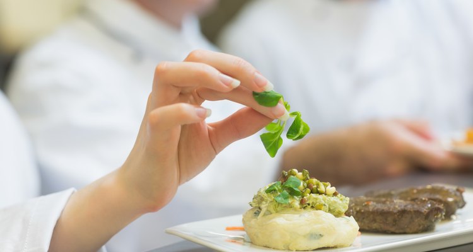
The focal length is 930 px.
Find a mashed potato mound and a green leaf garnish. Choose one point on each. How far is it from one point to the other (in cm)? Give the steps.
Mashed potato mound: at (299, 230), depth ≈ 65.3 cm
Green leaf garnish: at (279, 125), depth ≈ 70.2 cm
Offset across the image ≈ 7.5 cm
Depth offset = 70.2 − 65.3 = 4.9 cm
Straight-line distance = √(offset across the image² + depth offset²) = √(7.5² + 4.9²) = 9.0 cm
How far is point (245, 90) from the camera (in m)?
0.69
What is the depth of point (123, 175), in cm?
73.1
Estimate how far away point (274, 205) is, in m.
0.68
